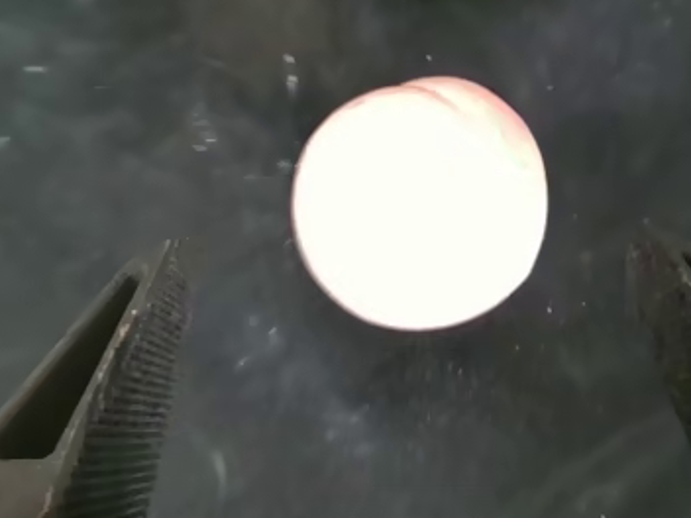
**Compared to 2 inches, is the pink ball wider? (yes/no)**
yes

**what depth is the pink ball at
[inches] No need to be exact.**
6 inches

